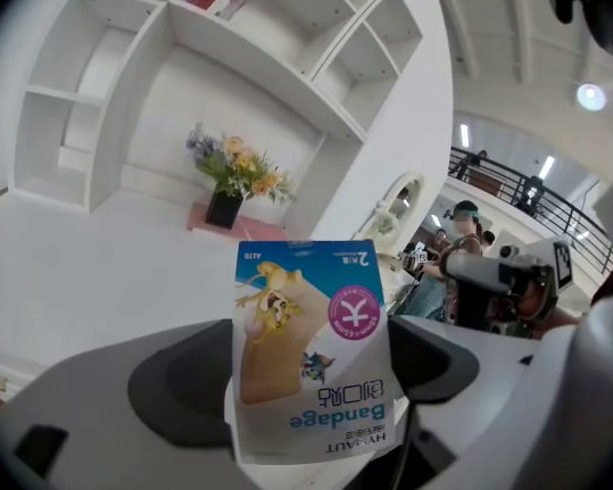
Depth comparison of point (383,180) and point (383,318): the farther is point (383,180).
Subtracting the depth of the box at (311,353) from that of point (295,214) gives 27.5 inches.
Point (364,301) has a depth from the camera of 3.6 inches.
Point (221,267) and point (317,342) differ in depth, and the closer of them is point (317,342).
The Euclidean distance from point (317,342) to point (383,180) measures 50.0 inches.
Along the camera's viewing axis, point (365,246) is 4.0 inches out.
